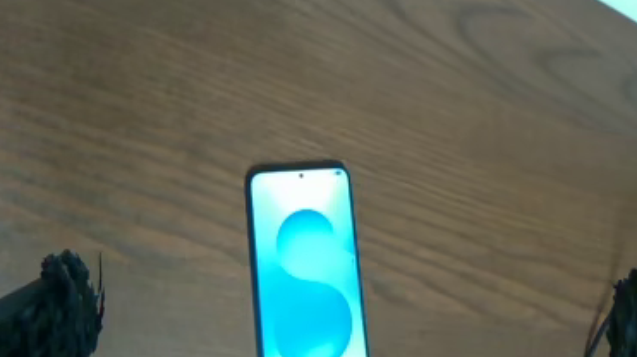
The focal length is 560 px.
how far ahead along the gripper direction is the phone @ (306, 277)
0.208 metres
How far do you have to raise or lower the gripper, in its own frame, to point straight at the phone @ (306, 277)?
down by 0.187 metres
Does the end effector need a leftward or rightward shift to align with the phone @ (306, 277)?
left
